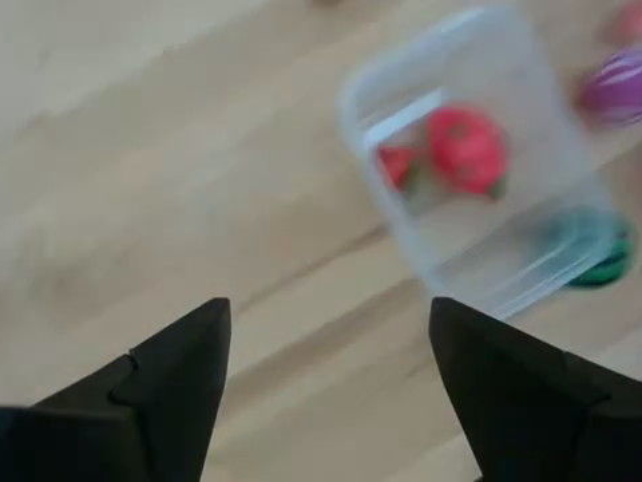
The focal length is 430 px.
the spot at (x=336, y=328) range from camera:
34 centimetres
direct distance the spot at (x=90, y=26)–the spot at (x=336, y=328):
28 centimetres
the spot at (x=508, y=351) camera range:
8 centimetres
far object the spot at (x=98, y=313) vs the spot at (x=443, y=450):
the spot at (x=443, y=450)
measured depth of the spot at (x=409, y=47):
33 centimetres
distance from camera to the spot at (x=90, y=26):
30 centimetres
